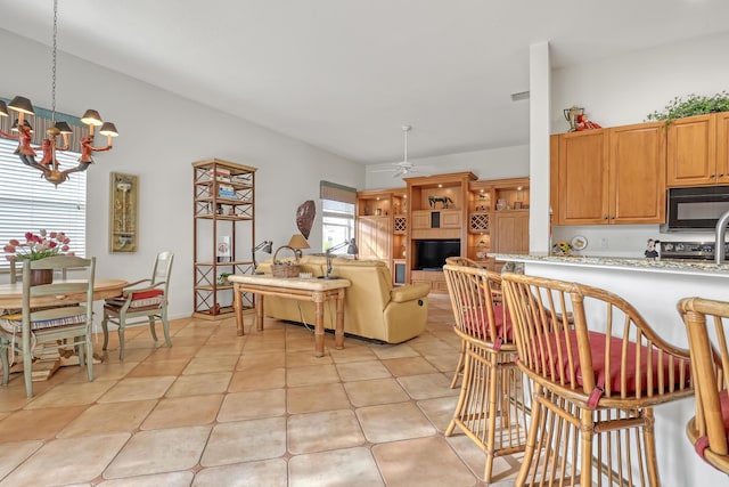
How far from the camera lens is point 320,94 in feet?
14.4

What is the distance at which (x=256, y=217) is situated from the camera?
5.57 meters

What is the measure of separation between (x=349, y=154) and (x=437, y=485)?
262 inches

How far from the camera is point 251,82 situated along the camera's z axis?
4.09 meters

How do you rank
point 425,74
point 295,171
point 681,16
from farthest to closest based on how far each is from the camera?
point 295,171, point 425,74, point 681,16

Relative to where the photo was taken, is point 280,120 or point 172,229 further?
point 280,120

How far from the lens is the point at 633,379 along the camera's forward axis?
102 centimetres

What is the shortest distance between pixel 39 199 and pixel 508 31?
474 cm

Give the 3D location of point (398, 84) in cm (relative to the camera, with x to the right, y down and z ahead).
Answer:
(40, -189, 412)

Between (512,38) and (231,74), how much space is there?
2946 mm

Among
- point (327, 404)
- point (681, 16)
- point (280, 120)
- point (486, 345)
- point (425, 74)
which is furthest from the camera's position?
point (280, 120)

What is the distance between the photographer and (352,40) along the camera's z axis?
10.5 ft

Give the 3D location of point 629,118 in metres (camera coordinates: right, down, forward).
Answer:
(2.48, -1.17, 3.22)

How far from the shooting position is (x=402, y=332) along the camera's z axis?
3531 mm

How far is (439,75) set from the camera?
3891 mm

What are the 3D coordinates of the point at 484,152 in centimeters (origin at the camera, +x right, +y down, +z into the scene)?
(244, -185, 698)

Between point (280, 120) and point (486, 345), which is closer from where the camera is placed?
point (486, 345)

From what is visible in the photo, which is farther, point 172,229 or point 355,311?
point 172,229

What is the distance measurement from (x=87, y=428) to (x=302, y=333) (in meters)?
2.18

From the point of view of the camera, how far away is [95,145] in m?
3.80

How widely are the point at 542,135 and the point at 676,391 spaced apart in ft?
8.70

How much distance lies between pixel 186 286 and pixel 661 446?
4.88 meters

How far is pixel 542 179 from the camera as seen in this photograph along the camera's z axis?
314cm
